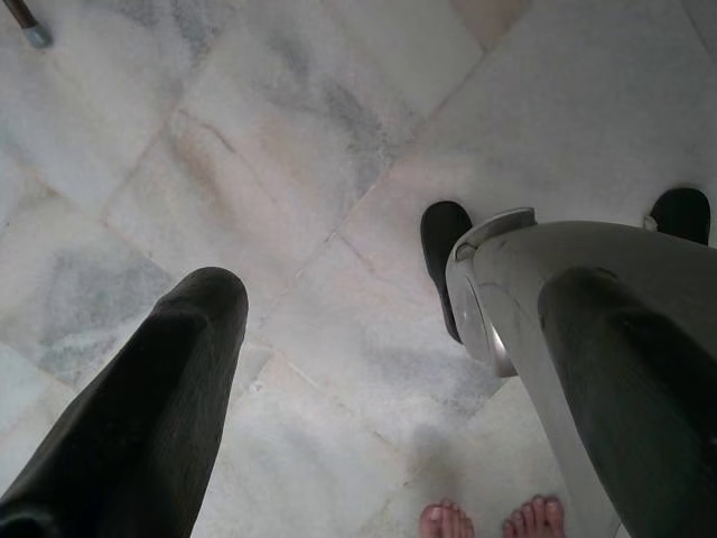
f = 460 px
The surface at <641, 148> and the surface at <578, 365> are 58cm apart.
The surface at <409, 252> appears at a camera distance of 59cm.
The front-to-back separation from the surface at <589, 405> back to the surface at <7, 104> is 52cm.
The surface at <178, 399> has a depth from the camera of 6cm.
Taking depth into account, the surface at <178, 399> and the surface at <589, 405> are 7cm apart.
